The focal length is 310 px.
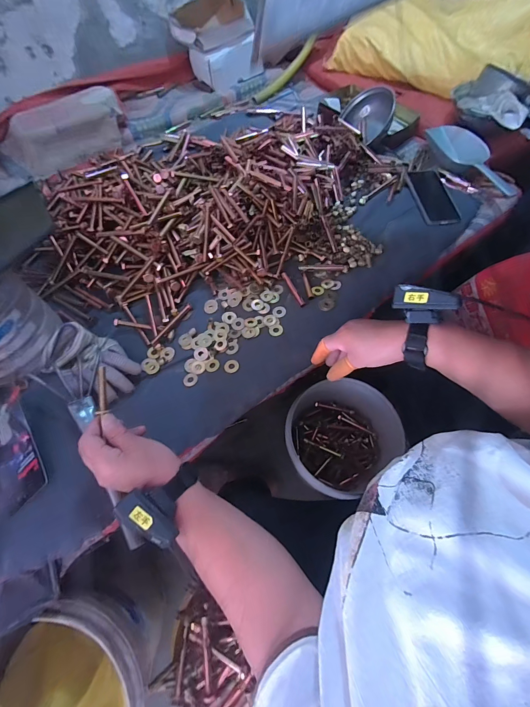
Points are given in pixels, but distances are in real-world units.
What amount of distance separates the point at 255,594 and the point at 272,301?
0.435 m

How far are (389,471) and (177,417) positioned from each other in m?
0.318

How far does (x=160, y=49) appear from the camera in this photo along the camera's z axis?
0.862 metres

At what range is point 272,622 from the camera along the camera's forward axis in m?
0.340

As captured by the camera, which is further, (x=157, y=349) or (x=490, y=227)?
(x=490, y=227)

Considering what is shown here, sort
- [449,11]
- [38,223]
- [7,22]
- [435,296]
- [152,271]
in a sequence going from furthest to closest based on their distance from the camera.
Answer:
[449,11], [7,22], [152,271], [38,223], [435,296]

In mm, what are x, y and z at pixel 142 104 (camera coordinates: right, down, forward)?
(-359, -727, 897)

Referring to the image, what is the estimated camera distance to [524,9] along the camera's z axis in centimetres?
77.7

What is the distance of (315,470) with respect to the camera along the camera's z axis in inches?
30.14

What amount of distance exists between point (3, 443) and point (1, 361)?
0.384 ft

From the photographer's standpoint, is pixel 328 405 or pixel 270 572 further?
pixel 328 405

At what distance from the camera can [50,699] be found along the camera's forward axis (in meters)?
0.476

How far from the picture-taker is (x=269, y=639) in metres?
0.332

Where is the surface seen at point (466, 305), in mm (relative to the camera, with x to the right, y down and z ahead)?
(441, -105, 670)

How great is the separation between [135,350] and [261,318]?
23.0 centimetres

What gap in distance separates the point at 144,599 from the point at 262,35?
3.317 feet

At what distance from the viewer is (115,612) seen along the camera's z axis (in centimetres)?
50.2

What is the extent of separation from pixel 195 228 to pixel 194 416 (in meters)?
0.349

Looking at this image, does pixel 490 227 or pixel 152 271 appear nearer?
pixel 152 271

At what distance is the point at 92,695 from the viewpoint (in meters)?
0.483

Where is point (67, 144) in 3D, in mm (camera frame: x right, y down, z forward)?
(-490, -518, 762)

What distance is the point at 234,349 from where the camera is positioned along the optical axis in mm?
531

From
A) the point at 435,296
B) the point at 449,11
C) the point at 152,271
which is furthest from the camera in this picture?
the point at 449,11
